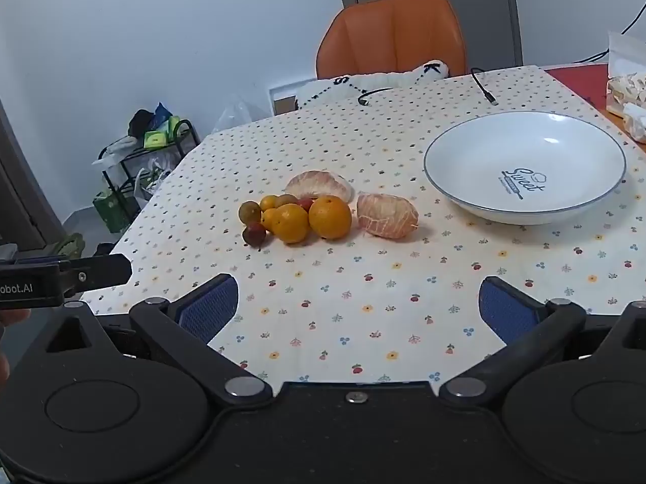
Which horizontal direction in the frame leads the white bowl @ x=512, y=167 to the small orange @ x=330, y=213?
Left.
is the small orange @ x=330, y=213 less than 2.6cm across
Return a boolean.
False
